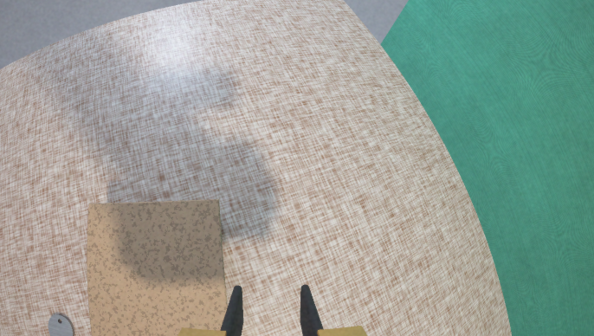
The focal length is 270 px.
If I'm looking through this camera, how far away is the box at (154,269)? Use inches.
5.2 inches
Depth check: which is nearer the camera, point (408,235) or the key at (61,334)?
the key at (61,334)
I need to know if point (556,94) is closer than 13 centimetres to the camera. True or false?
false
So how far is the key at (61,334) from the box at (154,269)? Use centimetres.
12.0 centimetres
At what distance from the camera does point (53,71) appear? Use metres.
0.202 metres
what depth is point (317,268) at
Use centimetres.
20.3 centimetres
